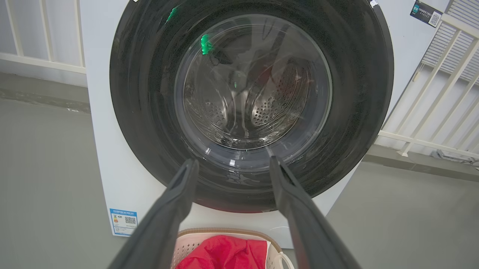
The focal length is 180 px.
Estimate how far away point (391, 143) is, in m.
1.090
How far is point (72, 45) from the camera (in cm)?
80.6
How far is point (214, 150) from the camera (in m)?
0.394
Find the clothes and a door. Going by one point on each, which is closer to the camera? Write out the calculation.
Clothes: pixel (224, 254), depth ≈ 39.9 cm
Door: pixel (355, 93), depth ≈ 29.8 cm
Compare the depths: 29.8 < 39.9
Closer to the camera: door
